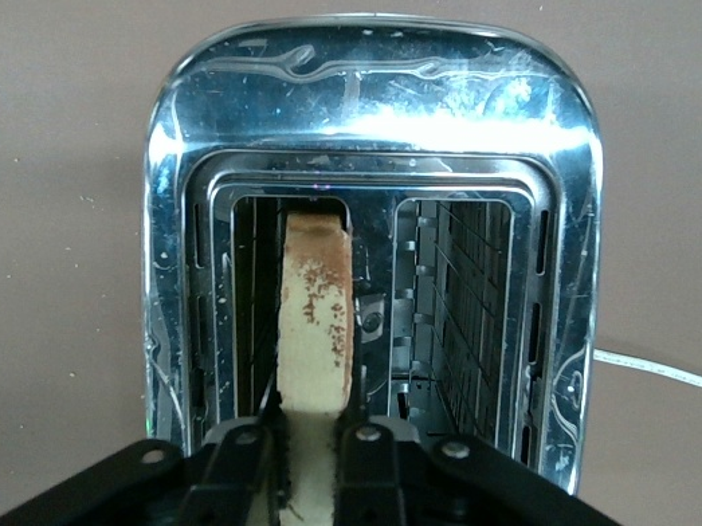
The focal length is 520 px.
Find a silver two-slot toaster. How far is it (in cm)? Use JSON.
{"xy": [444, 136], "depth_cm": 16.2}
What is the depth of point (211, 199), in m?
0.17
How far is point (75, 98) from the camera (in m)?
0.34
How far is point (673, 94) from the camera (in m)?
0.34
